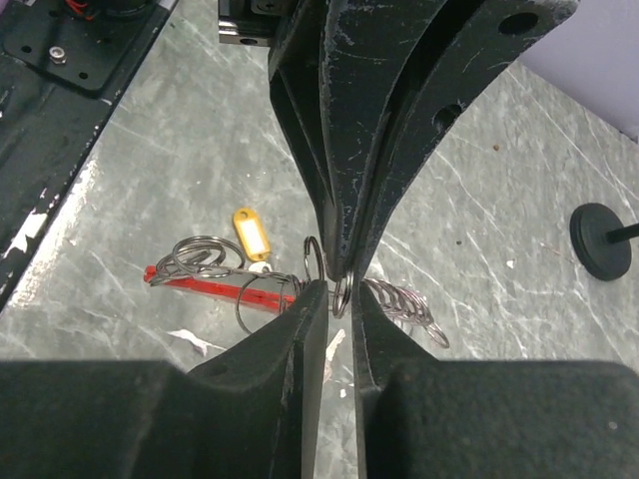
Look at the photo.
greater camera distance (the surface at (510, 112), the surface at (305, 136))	the surface at (510, 112)
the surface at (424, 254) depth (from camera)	449 mm
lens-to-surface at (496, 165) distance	533 mm
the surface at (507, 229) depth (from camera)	509 mm
